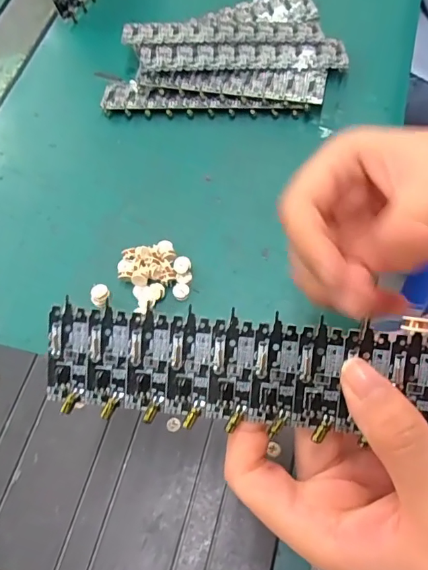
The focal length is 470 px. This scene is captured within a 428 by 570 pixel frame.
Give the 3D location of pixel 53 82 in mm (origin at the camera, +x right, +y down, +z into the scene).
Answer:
(-127, -160, 395)

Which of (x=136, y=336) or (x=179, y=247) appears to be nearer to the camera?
(x=136, y=336)

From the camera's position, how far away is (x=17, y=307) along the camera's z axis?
0.975ft

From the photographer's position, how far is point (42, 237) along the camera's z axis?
0.324 meters

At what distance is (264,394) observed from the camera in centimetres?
16.6

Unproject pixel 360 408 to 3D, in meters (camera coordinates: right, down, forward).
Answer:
(0.048, 0.041, 0.148)

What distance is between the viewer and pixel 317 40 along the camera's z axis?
377 millimetres

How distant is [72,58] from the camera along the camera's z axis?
40.8 cm

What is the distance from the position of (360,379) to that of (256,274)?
0.150 metres

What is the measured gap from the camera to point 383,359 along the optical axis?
0.158m

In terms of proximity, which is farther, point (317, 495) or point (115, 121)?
point (115, 121)

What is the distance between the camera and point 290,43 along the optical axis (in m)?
0.376

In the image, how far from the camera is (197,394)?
0.171 metres

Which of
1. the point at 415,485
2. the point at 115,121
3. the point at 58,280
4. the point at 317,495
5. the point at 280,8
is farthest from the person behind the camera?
the point at 280,8

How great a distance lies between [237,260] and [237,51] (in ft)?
0.576

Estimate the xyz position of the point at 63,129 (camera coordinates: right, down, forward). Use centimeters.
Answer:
(-11.3, -11.5, 36.9)

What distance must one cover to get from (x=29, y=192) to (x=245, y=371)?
244 millimetres

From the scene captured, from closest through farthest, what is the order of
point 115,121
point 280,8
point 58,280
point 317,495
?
point 317,495
point 58,280
point 115,121
point 280,8

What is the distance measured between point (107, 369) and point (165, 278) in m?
0.121

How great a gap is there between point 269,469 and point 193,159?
9.61 inches

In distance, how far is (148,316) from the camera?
6.81 inches

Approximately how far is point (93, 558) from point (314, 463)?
12.0 cm
